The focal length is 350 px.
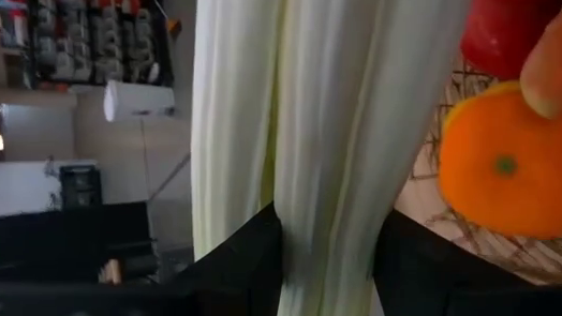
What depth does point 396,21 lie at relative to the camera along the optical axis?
0.07 meters

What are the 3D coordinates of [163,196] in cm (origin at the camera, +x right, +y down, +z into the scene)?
(-126.3, 41.8, 381.6)

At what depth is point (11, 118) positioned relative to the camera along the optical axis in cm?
411.7

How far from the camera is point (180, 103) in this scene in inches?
136.46

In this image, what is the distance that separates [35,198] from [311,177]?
5042 millimetres

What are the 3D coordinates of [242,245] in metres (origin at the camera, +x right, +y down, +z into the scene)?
(-0.008, 0.019, 0.074)

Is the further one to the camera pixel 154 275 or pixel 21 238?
pixel 21 238

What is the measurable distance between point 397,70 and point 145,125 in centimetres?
458.5

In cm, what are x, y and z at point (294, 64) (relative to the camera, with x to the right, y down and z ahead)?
(0.3, -2.0, 7.5)

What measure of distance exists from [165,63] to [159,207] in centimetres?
156.1

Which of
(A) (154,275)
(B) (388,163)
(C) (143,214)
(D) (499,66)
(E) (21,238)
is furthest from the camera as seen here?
(C) (143,214)

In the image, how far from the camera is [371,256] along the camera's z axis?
91mm

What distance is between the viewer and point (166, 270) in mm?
2482

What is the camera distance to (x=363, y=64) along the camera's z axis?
7.3cm

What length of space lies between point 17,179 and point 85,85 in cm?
164.0

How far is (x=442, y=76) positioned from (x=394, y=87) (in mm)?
12

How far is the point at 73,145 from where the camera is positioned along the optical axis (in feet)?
14.28

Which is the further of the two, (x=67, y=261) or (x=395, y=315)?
(x=67, y=261)

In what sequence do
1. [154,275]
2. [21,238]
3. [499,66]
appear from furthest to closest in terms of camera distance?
[21,238] → [154,275] → [499,66]

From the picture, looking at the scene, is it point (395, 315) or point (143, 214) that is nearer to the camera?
point (395, 315)

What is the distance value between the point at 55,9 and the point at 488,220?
4.19 metres

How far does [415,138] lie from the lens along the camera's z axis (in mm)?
80

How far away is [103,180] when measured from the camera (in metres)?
4.39
